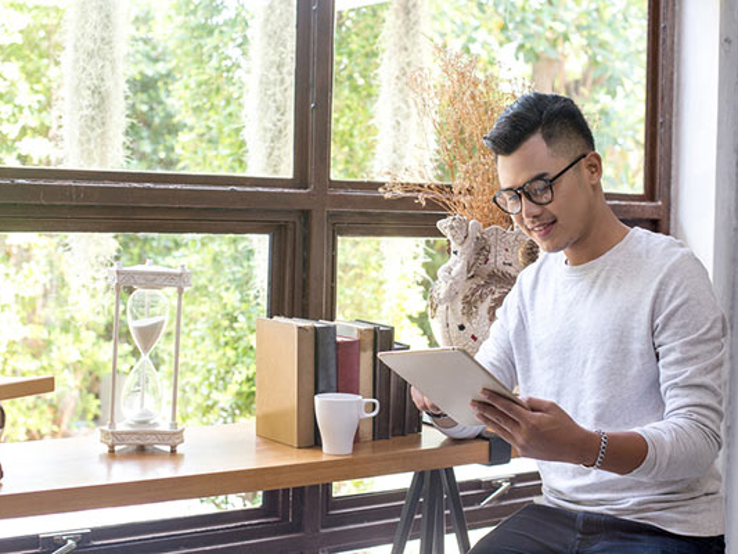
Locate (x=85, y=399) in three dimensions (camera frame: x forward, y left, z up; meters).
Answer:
(2.24, 0.69, -0.30)

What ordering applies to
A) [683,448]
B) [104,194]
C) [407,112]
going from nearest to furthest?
[683,448] < [104,194] < [407,112]

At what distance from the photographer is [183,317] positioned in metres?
2.34

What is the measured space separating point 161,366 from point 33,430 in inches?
13.1

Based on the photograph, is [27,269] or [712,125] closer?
[27,269]

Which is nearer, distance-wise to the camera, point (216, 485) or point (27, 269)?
point (216, 485)

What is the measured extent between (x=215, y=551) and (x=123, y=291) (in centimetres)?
70

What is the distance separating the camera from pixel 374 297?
259 cm

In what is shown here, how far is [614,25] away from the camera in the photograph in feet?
9.62

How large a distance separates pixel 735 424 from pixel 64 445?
6.11 ft

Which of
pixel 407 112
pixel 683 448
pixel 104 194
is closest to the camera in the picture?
pixel 683 448

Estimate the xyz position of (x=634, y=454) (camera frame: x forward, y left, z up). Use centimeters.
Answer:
(157, -46, -31)

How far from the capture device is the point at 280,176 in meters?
2.42

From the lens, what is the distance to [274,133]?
2412mm

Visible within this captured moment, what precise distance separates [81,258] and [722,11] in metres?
1.96

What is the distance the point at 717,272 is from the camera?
8.97 feet

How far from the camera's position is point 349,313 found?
2540mm

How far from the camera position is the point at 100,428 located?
1.94 meters

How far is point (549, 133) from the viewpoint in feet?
5.98

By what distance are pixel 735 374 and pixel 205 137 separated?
165cm

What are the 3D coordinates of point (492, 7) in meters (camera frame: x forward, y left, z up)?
(2.72, -0.37, 0.80)

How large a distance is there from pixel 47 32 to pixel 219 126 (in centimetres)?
46

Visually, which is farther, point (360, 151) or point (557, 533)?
point (360, 151)
